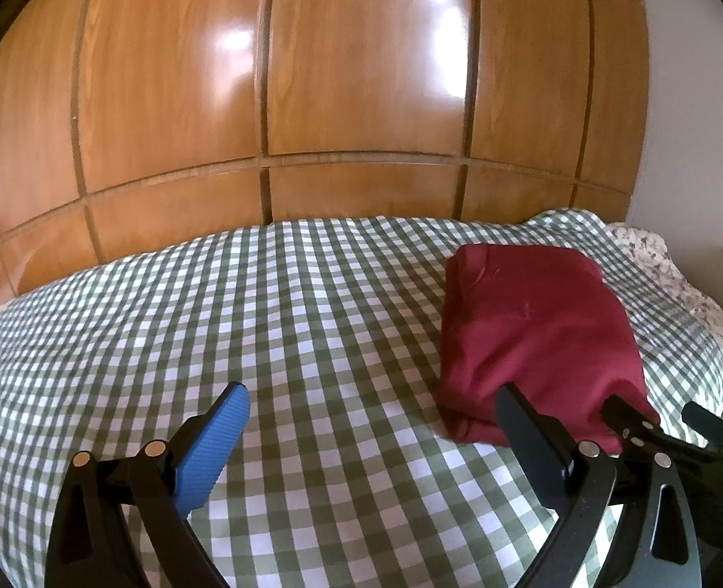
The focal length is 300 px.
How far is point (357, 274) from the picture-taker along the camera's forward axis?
1.341 feet

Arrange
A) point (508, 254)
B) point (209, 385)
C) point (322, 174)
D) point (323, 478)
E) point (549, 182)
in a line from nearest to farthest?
point (323, 478)
point (209, 385)
point (508, 254)
point (322, 174)
point (549, 182)

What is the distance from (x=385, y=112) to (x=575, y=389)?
0.505 m

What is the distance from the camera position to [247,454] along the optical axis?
197mm

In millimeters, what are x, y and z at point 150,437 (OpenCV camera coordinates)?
(-186, 123, 198)

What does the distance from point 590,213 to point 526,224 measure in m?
0.187

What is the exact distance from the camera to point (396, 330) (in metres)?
0.323

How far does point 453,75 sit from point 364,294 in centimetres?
45.8

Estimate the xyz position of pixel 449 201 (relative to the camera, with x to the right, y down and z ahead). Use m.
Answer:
(0.184, -0.198, 0.609)

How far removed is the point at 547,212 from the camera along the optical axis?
2.172 feet

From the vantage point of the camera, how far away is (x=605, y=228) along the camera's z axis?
0.578 metres

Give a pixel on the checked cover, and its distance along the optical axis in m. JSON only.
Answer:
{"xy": [274, 317], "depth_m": 0.332}

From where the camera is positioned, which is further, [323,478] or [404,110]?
[404,110]

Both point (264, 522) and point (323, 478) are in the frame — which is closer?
point (264, 522)

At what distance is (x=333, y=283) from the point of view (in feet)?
1.275

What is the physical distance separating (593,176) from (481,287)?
0.787 meters

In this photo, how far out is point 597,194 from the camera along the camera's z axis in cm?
71.0

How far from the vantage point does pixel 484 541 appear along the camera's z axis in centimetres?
14.1
